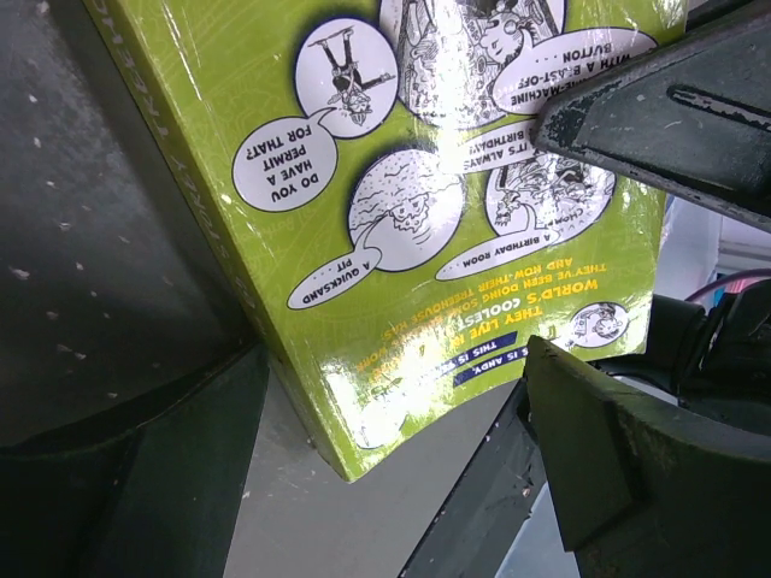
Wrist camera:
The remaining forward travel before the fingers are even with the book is two centimetres.
